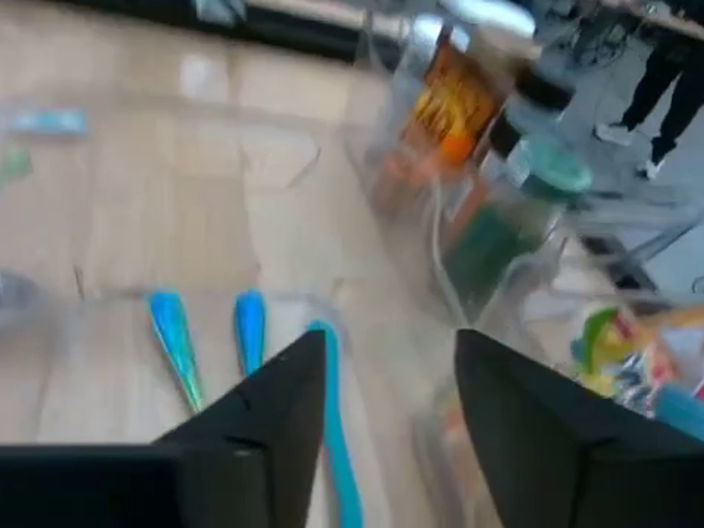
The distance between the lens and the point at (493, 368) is 8.4 centimeters.
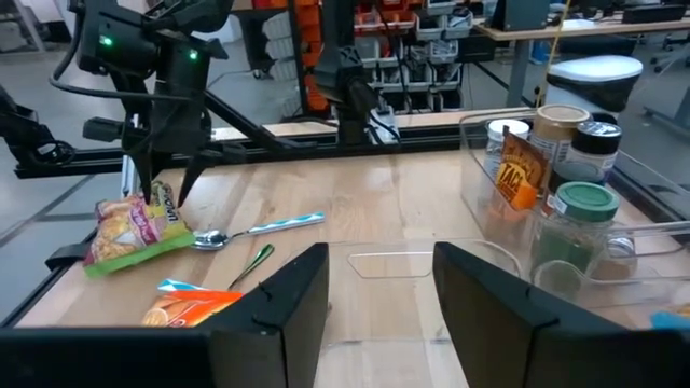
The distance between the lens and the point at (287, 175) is 59.1 centimeters.
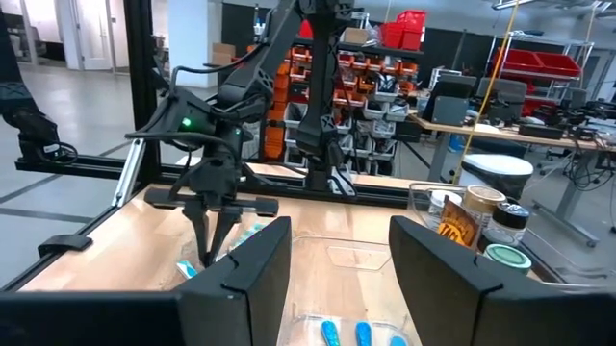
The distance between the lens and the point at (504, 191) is 194.9 centimeters.
